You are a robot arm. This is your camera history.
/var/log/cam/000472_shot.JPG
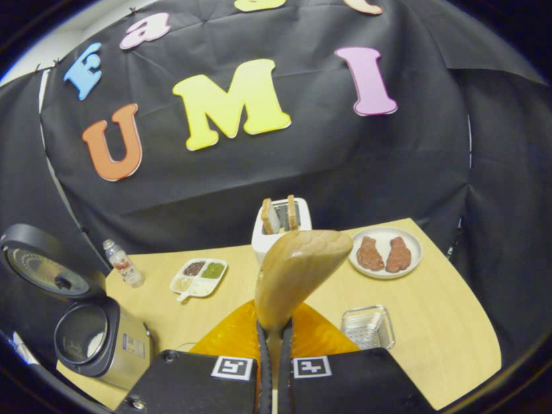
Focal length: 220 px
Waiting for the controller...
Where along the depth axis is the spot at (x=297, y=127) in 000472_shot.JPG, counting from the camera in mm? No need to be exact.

Roughly 654 millimetres from the viewpoint.

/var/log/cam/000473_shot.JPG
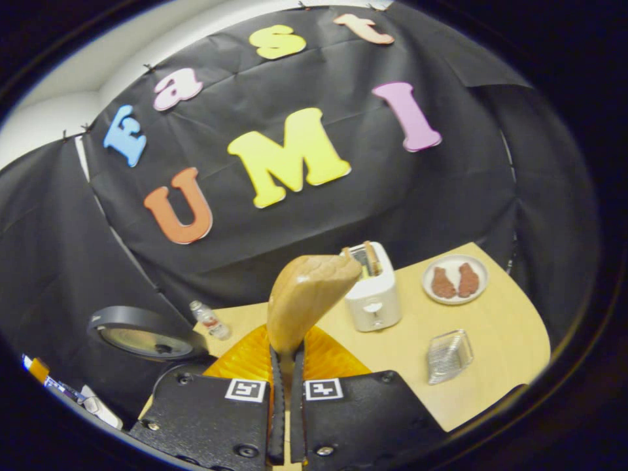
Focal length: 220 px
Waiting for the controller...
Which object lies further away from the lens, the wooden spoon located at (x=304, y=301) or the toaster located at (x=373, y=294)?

It's the toaster.

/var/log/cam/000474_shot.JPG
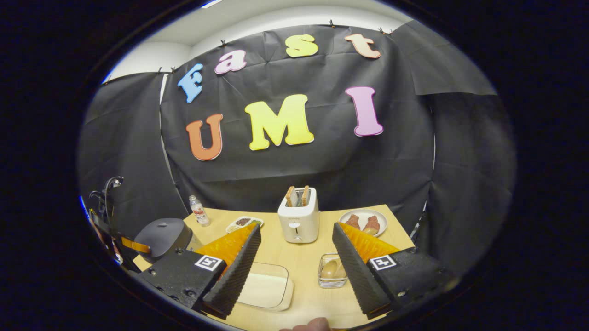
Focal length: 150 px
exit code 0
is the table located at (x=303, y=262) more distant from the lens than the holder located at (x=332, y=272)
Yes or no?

yes

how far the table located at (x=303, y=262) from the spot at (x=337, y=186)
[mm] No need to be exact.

Roughly 510 millimetres in a straight line.

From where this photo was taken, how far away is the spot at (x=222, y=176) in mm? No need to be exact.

Estimated at 851 millimetres.

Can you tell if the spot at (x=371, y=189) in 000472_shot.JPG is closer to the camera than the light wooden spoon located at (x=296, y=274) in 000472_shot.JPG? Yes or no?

no

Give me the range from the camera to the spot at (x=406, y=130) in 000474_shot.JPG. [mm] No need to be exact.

Approximately 657 millimetres.

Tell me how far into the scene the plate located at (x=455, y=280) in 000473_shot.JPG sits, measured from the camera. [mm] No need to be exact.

Its depth is about 500 millimetres.

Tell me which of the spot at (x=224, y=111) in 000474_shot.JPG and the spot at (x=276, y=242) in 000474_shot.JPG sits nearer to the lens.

Pretty sure it's the spot at (x=276, y=242) in 000474_shot.JPG.

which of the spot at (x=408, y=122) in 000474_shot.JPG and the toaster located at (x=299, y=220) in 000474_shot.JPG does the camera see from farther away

The spot at (x=408, y=122) in 000474_shot.JPG, by depth.

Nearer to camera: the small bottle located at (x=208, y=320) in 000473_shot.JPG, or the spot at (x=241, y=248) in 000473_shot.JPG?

That's the small bottle located at (x=208, y=320) in 000473_shot.JPG.

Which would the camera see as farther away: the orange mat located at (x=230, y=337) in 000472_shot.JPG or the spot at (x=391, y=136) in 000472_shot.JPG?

The more distant is the spot at (x=391, y=136) in 000472_shot.JPG.

